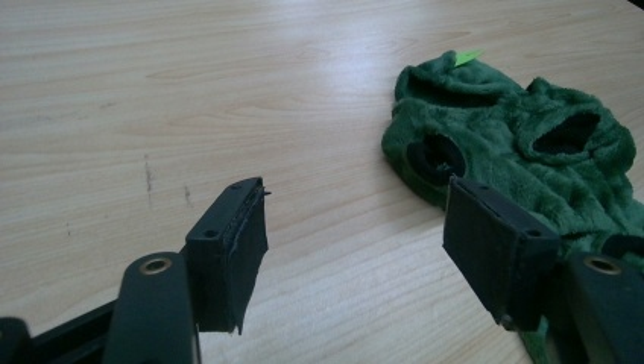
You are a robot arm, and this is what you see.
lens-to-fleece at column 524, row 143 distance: 0.228 m.
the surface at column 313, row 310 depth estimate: 0.173 m.
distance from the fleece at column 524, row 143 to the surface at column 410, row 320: 0.147 m.
